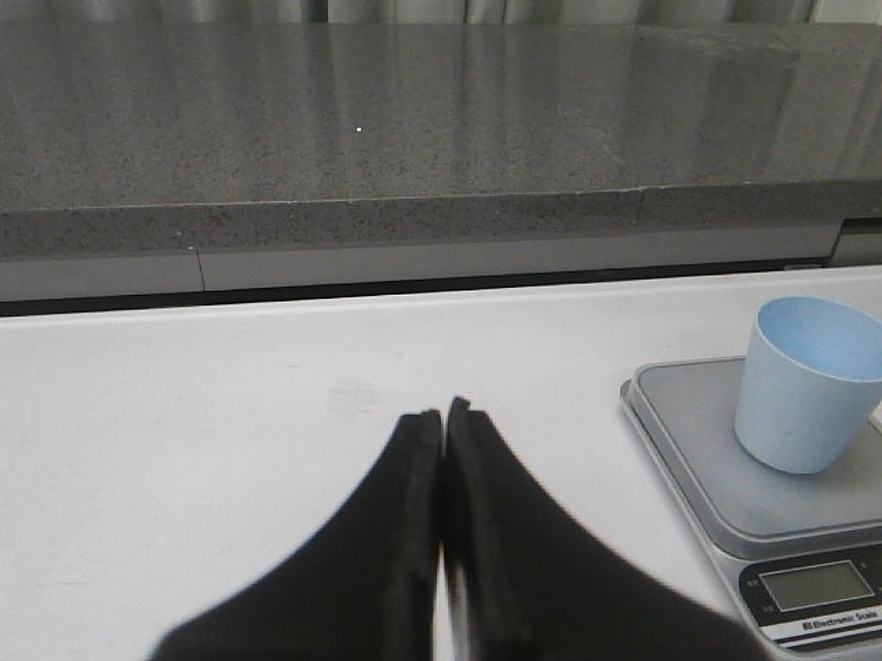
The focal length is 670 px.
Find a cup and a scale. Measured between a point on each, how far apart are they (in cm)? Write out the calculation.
Cup: pixel (809, 393), depth ~ 34.7 cm
Scale: pixel (791, 543), depth ~ 36.2 cm
Gap in the image plane ~ 8.2 cm
Depth gap = 36.2 - 34.7 = 1.5 cm
Straight-line distance = sqrt(gap in the image plane**2 + depth gap**2) = sqrt(8.2**2 + 1.5**2) = 8.3 cm
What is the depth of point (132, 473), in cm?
43.1
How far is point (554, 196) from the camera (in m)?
0.56
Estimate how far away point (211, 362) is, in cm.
52.1
